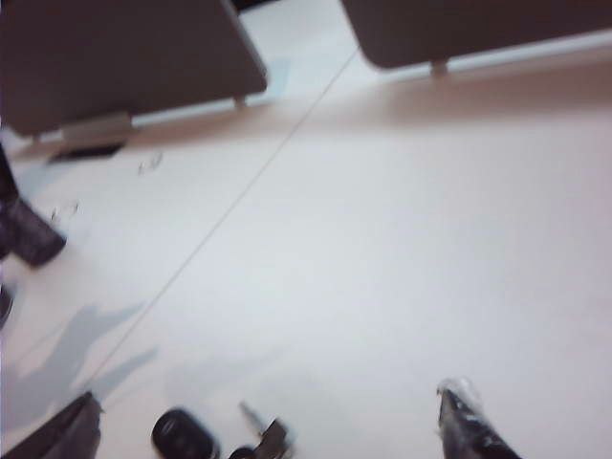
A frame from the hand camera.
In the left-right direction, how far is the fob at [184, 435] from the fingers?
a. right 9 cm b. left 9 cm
b. left 9 cm
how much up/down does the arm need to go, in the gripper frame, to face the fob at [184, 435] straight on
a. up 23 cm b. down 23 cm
b. down 23 cm
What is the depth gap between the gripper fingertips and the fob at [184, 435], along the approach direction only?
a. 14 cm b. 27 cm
a. 14 cm
